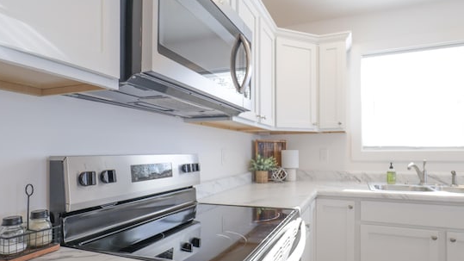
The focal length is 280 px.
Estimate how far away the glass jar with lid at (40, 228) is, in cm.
73.1
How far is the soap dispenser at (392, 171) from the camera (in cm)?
227.3
